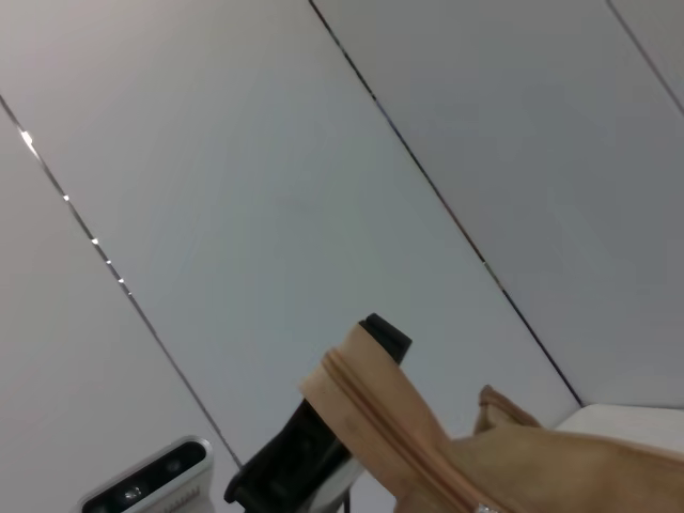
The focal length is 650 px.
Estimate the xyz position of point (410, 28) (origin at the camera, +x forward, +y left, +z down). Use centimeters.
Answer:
(76.1, -7.2, -26.9)

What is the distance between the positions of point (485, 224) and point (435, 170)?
3.82 inches

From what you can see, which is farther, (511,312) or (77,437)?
(511,312)

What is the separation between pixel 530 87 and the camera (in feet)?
2.21

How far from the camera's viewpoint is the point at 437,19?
2.380ft

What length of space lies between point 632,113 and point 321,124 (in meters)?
0.39

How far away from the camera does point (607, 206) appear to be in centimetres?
67.3

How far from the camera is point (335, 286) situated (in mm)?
819

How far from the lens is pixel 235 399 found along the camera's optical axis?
0.78m

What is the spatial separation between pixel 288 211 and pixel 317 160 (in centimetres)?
7.8

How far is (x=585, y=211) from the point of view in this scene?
2.290ft

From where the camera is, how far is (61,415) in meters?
0.74

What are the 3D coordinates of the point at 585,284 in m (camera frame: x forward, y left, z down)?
(0.753, -0.273, 0.031)

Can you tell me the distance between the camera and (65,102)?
785 mm

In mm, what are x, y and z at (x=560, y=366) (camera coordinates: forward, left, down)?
(853, -277, 142)

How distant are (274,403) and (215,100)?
38.5 centimetres

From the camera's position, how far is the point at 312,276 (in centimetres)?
81.5

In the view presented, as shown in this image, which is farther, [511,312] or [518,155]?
[511,312]

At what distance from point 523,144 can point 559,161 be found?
47 mm

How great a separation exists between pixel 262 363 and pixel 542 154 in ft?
1.33
